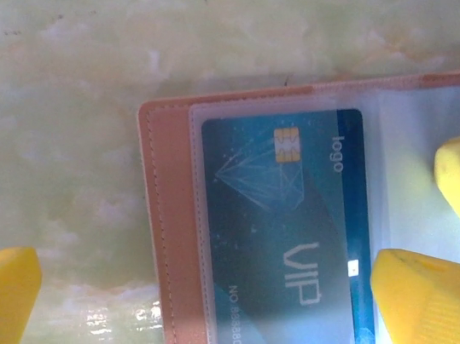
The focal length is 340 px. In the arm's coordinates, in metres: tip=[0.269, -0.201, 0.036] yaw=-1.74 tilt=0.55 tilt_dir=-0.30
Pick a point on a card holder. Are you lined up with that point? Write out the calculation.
Card holder: at (395, 113)
Going straight down, the gripper lands at: (201, 229)
Error right in the image ~ 0.070 m
Error up in the image ~ 0.040 m
Image right, in the arm's axes = (cos(yaw), sin(yaw)) = (cos(-1.74), sin(-1.74)) = (-0.168, -0.986)
Image up, in the arm's axes = (-sin(yaw), cos(yaw)) = (0.986, -0.168)
Move = error right * image right + error up * image up = 0.070 * (-0.168, -0.986) + 0.040 * (0.986, -0.168) = (0.028, -0.076) m
Target = tip + move = (0.269, -0.201) + (0.028, -0.076) = (0.297, -0.277) m
Distance to move = sqrt(0.028**2 + (-0.076)**2) = 0.081 m
Lined up (within 0.02 m)? 0.081 >= 0.02, so no
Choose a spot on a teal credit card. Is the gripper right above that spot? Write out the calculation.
Teal credit card: at (288, 211)
Going straight down, the gripper lands at: (201, 229)
Error right in the image ~ 0.028 m
Error up in the image ~ 0.006 m
Image right, in the arm's axes = (cos(yaw), sin(yaw)) = (cos(-1.74), sin(-1.74)) = (-0.168, -0.986)
Image up, in the arm's axes = (-sin(yaw), cos(yaw)) = (0.986, -0.168)
Move = error right * image right + error up * image up = 0.028 * (-0.168, -0.986) + 0.006 * (0.986, -0.168) = (0.001, -0.029) m
Target = tip + move = (0.269, -0.201) + (0.001, -0.029) = (0.270, -0.230) m
Distance to move = sqrt(0.001**2 + (-0.029)**2) = 0.029 m
Lined up (within 0.02 m)? 0.029 >= 0.02, so no
